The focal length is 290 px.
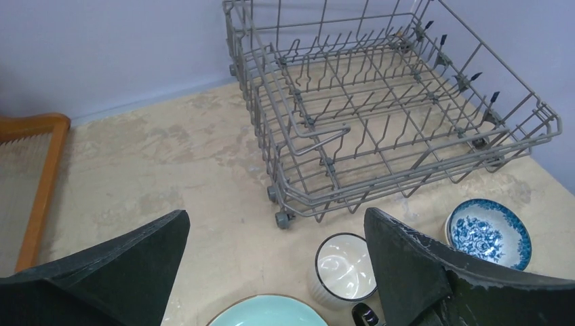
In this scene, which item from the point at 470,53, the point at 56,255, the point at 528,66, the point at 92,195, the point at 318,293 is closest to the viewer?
the point at 318,293

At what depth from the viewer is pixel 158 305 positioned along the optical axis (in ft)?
0.37

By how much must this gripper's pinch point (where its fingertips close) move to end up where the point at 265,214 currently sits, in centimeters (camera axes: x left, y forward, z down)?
(3.9, 36.2, 6.1)

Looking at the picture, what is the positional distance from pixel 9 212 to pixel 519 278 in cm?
65.6

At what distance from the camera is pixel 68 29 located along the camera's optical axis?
0.48 meters

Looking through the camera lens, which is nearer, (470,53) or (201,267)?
(201,267)

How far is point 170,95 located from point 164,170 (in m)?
0.20

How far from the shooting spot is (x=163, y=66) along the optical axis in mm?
595

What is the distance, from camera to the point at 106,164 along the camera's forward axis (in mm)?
537

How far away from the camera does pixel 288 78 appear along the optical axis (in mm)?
695

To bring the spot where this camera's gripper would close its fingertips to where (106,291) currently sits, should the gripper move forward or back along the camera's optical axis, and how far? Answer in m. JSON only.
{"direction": "back", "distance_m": 0.067}

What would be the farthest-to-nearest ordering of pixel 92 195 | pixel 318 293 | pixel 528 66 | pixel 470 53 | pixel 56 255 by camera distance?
pixel 470 53
pixel 528 66
pixel 92 195
pixel 56 255
pixel 318 293

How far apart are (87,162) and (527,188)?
0.87 metres

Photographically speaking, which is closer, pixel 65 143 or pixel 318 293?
pixel 318 293

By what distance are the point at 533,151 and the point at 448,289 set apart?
0.78 m

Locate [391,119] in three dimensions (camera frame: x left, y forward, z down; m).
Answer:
(-0.228, 0.666, -0.105)

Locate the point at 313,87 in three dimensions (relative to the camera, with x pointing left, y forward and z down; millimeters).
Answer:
(-52, 697, -187)

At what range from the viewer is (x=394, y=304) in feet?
0.35

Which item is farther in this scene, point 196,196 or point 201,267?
point 196,196

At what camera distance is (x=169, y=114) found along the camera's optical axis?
615mm

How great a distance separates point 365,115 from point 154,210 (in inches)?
18.75

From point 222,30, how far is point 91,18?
8.92 inches

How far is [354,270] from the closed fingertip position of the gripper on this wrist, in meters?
0.29

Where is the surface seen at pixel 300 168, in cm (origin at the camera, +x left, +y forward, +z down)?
(-1.7, 57.1, 0.4)

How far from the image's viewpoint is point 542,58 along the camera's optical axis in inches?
23.17

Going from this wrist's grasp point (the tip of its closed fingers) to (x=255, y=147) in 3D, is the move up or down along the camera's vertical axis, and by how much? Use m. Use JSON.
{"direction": "up", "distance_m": 0.061}

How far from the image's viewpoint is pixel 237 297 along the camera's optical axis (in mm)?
434
